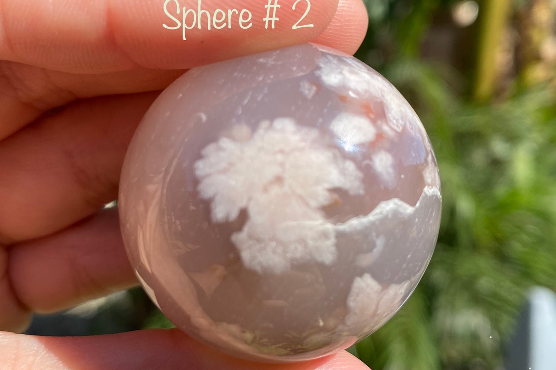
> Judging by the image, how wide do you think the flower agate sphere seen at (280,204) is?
0.04 metres
